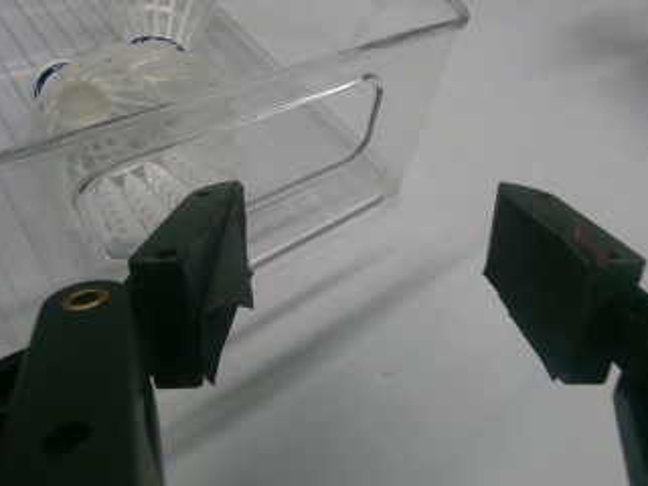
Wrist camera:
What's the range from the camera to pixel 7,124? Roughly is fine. From the lens, pixel 7,124 is about 19cm away.
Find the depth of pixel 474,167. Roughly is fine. Pixel 474,167 appears at a camera distance of 21cm.
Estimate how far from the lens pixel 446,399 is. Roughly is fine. Looking through the camera, pixel 446,399 is about 14cm away.
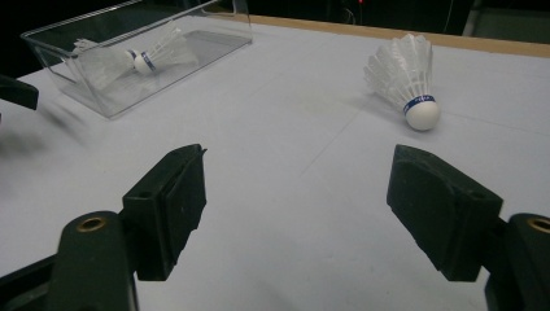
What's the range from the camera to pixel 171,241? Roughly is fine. From the lens, pixel 171,241 is about 7cm away.
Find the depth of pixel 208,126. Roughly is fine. Pixel 208,126 appears at a camera distance of 28cm.
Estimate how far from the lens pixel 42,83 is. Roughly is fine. Looking through the camera, pixel 42,83 is about 41cm away.
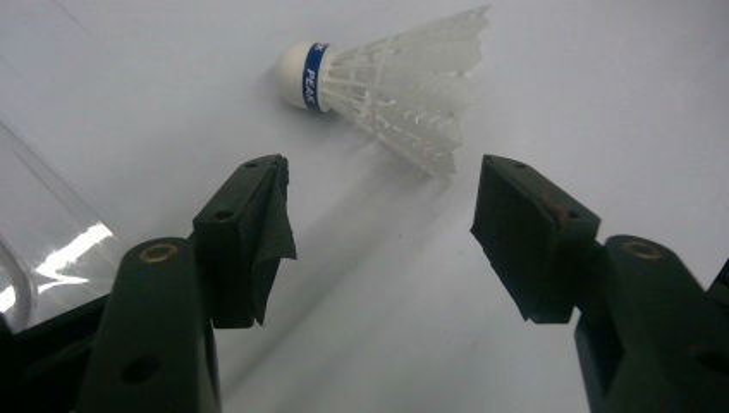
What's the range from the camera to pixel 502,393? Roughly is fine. From the lens, pixel 502,393 is about 15cm away.
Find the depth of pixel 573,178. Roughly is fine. Pixel 573,178 appears at a camera distance of 18cm.
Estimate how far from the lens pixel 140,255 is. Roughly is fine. Looking through the camera, pixel 140,255 is about 7cm away.
